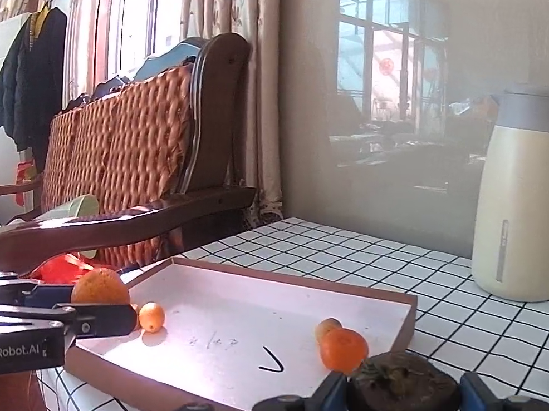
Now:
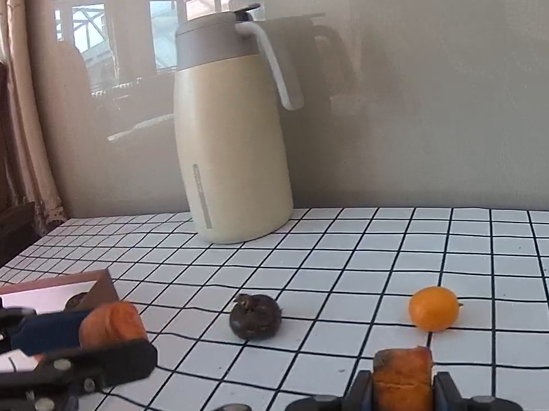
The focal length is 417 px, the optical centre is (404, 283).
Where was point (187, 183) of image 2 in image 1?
[480, 232]
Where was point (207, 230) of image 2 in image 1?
[495, 282]
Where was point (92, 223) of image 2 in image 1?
[326, 230]
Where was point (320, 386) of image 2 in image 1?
out of view
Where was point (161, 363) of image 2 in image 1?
hidden
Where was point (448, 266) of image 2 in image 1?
out of view
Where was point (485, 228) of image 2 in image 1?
out of view
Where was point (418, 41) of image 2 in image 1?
out of view
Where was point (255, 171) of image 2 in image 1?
out of view
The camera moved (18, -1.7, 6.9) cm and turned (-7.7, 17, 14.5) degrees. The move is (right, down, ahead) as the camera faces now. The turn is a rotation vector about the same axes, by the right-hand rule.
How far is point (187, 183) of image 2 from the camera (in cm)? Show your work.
In image 1: (480, 232)
Lens distortion: too large to triangulate
Depth ~ 43.3 cm
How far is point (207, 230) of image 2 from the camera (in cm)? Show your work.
In image 1: (495, 282)
Lens distortion: too large to triangulate
Depth ~ 45.2 cm
